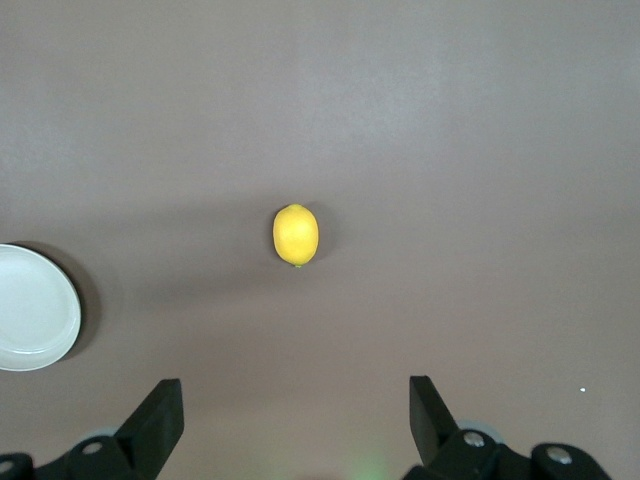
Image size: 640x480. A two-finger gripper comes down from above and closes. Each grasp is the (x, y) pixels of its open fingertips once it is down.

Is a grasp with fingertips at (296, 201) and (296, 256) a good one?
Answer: No

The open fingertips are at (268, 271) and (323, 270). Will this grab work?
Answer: No

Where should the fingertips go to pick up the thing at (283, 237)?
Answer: [[267, 234], [324, 235]]

